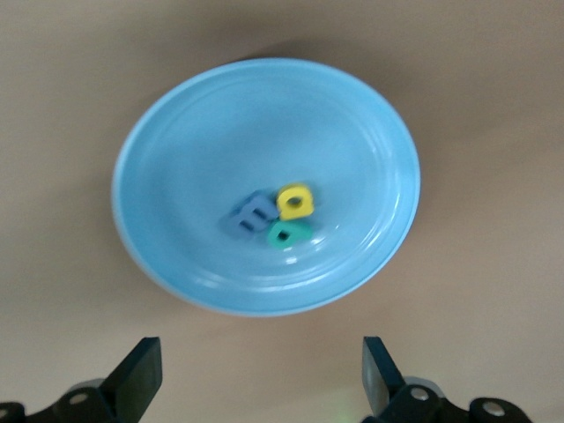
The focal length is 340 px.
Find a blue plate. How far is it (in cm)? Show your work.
Position in the image: (248, 127)
Endpoints: (113, 187), (419, 187)
Span in the image = 419 - 113 = 306 px
Physical span: about 19.1 cm
Depth = focal length * physical span / span in the image = 340 * 19.1 / 306 = 21.2 cm
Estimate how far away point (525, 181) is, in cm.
26.5
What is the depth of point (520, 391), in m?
0.462
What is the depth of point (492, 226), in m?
0.288
